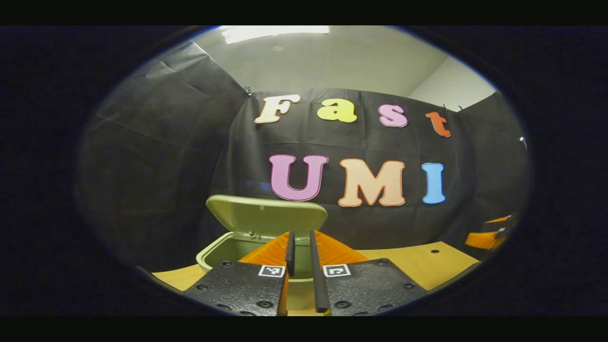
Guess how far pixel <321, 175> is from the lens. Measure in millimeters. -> About 753 mm from the camera.
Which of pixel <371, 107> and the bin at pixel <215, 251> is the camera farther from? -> Probably pixel <371, 107>.
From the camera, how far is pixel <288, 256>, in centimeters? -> Pixel <288, 256> sits about 9.3 cm away.
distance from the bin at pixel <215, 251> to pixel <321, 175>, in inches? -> Around 24.2 in.
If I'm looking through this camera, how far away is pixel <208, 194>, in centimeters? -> Roughly 79.3 cm.
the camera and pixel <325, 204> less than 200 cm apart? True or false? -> True.
